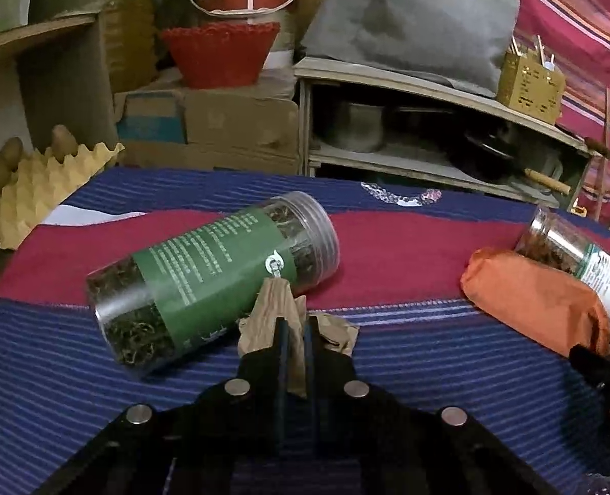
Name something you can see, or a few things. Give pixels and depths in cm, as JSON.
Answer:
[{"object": "green-labelled jar", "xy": [214, 277], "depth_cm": 13.6}, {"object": "counter", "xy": [40, 384], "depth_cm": 12.0}, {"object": "crumpled brown paper", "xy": [274, 315], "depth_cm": 12.5}]

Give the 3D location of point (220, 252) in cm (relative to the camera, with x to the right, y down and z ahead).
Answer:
(-3.9, 0.2, 14.2)

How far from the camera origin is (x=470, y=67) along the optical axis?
54.4 centimetres

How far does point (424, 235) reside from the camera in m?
0.232

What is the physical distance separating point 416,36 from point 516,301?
0.620 metres

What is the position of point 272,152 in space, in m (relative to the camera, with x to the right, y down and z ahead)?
(-0.052, -0.155, 0.498)

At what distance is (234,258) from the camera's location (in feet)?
0.470

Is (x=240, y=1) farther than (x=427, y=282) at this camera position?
Yes

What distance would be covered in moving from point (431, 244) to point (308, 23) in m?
0.737

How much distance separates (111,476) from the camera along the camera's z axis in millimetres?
43

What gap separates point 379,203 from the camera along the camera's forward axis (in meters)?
0.259

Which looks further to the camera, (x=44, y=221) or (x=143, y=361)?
(x=44, y=221)

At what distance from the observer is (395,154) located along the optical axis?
728mm

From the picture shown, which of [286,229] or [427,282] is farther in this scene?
[427,282]

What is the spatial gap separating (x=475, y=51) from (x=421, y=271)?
24.03 inches

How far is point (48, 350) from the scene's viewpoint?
0.452 feet

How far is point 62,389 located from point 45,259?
0.116m

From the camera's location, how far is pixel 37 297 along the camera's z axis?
163 mm
